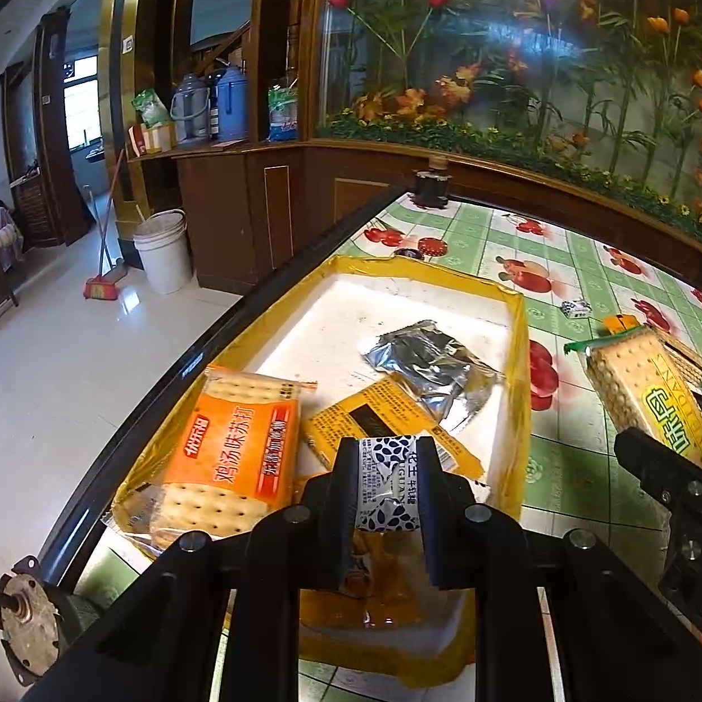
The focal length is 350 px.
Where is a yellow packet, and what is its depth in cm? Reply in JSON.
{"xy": [368, 421], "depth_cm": 20.5}
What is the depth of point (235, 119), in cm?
112.2
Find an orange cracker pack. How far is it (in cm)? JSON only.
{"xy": [239, 438], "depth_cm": 14.7}
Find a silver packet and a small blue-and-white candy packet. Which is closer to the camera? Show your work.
Silver packet: at (431, 365), depth ≈ 24.1 cm
Small blue-and-white candy packet: at (388, 484), depth ≈ 10.6 cm
Comparison: 10.6 < 24.1
Closer to the camera: small blue-and-white candy packet
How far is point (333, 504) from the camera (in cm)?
8.2
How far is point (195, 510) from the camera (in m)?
0.112
